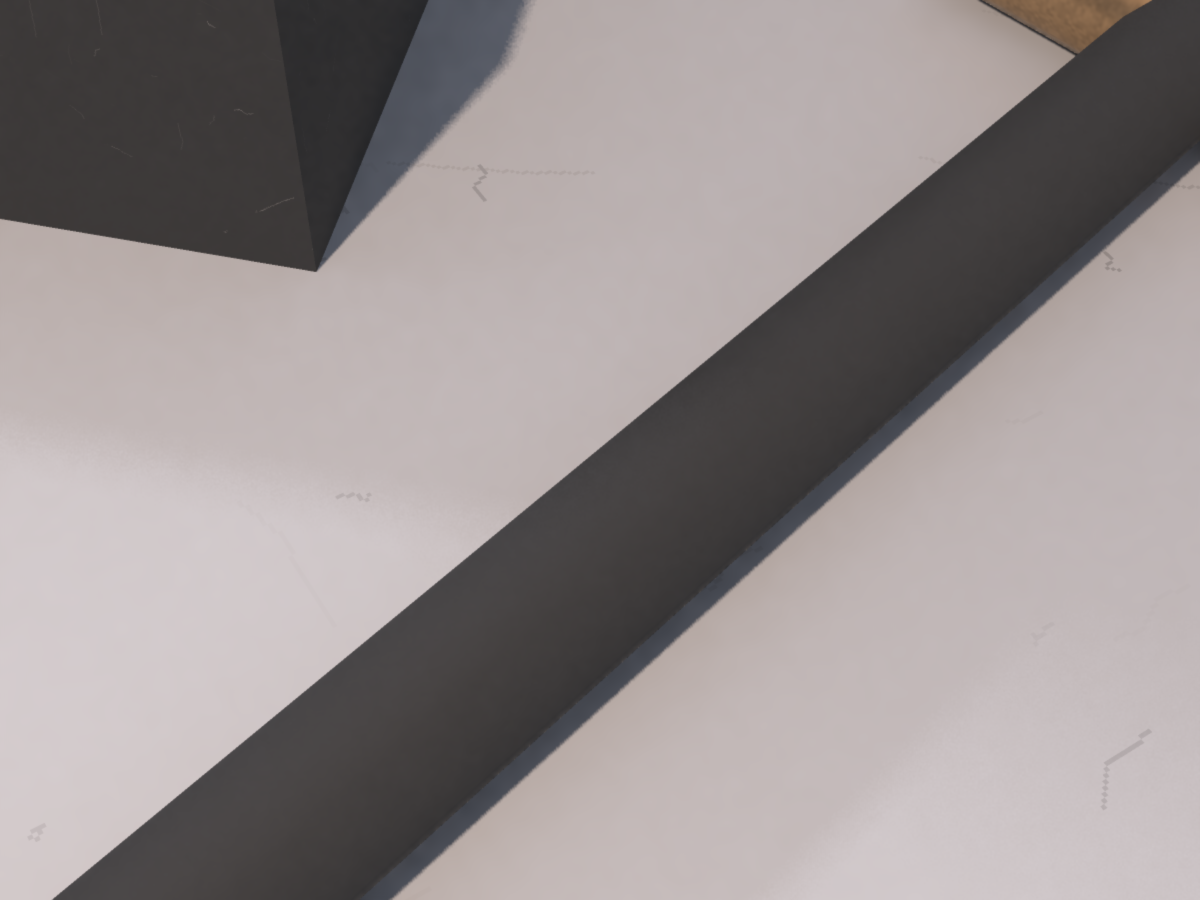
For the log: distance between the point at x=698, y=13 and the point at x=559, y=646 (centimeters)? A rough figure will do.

Approx. 16 cm.

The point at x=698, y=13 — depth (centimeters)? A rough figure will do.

Approx. 36 cm.

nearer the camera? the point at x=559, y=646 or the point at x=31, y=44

The point at x=559, y=646.

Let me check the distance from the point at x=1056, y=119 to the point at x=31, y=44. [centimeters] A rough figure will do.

Approx. 16 cm.

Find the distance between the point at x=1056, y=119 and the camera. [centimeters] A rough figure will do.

Approx. 31 cm.

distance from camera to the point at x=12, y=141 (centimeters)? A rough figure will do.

Approx. 31 cm.

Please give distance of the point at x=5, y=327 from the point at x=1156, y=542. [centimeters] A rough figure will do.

Approx. 19 cm.

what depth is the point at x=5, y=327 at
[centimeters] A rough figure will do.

Approx. 31 cm.

